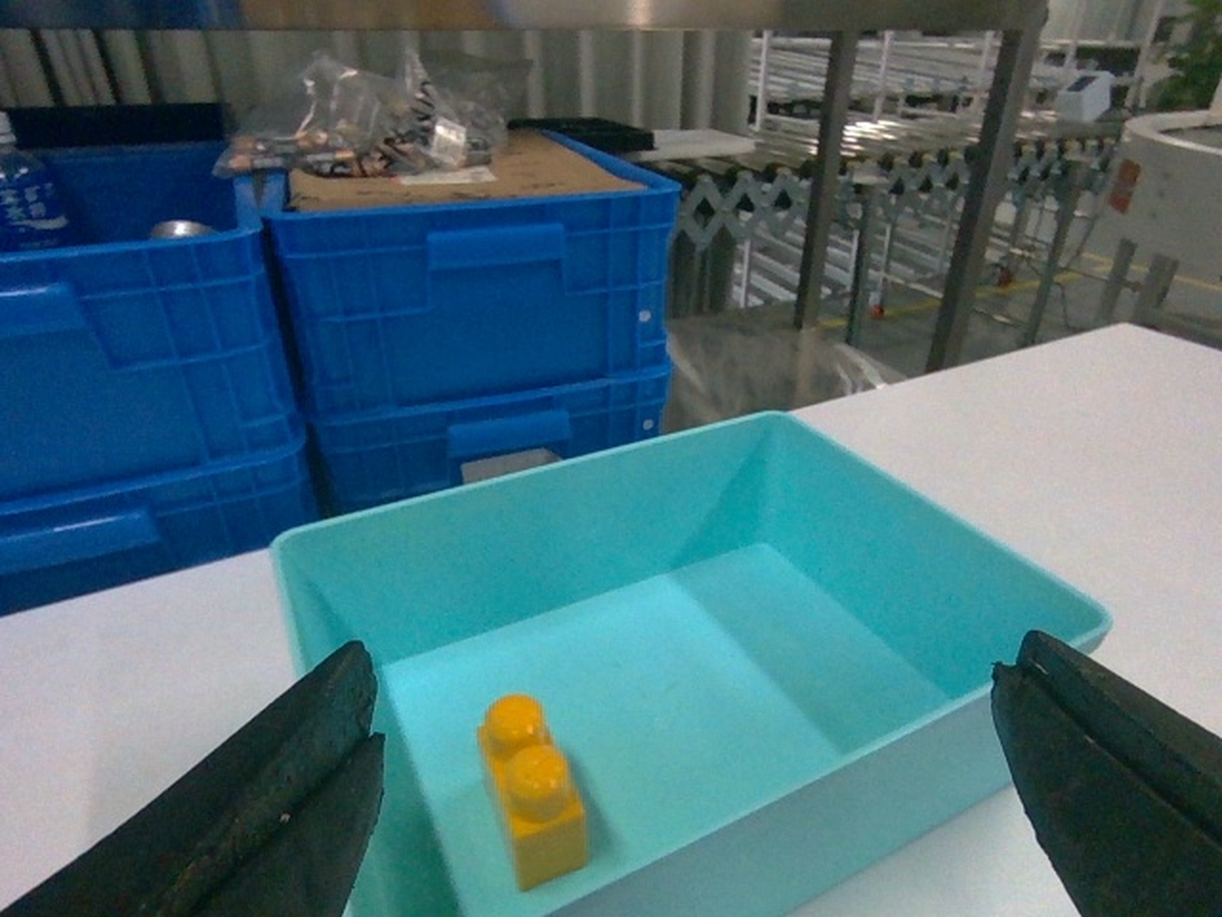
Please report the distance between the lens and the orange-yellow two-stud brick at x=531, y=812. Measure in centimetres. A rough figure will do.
30
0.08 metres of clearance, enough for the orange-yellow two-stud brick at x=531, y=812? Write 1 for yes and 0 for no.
1
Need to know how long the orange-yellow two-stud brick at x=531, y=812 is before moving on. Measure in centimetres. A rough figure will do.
7
